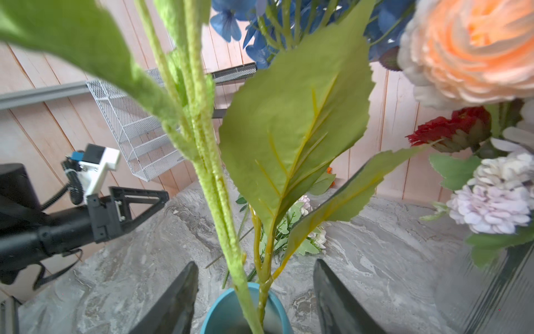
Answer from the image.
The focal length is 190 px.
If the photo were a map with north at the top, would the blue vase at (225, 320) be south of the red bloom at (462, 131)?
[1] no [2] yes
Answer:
[2] yes
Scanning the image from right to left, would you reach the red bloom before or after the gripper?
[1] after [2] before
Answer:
[2] before
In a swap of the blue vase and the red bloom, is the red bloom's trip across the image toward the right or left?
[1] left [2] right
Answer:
[1] left
